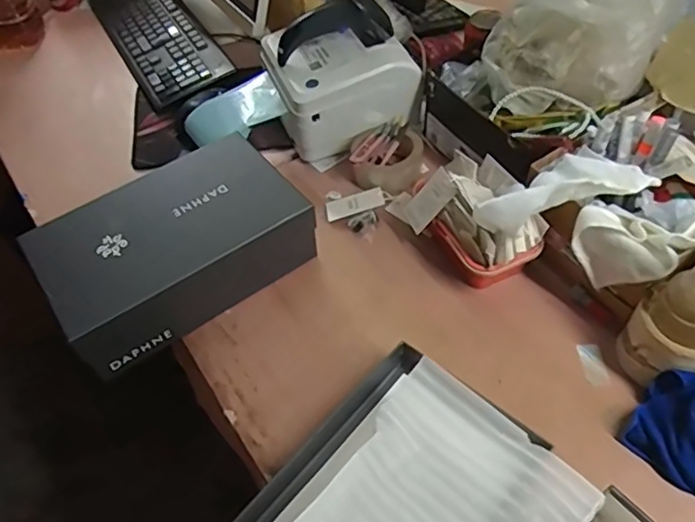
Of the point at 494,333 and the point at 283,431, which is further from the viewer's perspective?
the point at 494,333

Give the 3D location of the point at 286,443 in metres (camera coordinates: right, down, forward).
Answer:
(-0.063, 0.187, 0.597)

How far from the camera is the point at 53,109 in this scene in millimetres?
992

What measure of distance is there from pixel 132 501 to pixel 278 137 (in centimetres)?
89.8

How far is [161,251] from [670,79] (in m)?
0.67

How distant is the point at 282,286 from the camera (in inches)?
28.92

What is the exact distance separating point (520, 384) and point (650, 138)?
324mm

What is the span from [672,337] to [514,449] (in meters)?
0.22

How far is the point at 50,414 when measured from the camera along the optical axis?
1313 millimetres

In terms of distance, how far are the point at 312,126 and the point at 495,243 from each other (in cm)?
31.0

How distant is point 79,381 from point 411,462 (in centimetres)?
108.6

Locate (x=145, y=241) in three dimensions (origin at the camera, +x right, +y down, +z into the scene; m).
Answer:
(-0.232, -0.022, 0.664)

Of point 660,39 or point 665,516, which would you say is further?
point 660,39

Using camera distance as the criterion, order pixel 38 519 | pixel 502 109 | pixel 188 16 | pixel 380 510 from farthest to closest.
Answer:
pixel 38 519, pixel 188 16, pixel 502 109, pixel 380 510

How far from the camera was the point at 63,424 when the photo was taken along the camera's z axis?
1309mm

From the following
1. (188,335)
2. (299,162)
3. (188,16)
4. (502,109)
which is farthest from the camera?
(188,16)

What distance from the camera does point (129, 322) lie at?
61.3 centimetres

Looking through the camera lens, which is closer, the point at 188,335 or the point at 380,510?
the point at 380,510

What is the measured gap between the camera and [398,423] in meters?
0.52

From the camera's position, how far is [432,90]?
81.4 cm

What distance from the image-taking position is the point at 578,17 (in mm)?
663

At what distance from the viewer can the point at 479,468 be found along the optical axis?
1.641 feet

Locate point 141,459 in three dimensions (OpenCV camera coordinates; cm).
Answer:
(-46.8, 45.2, 131.7)
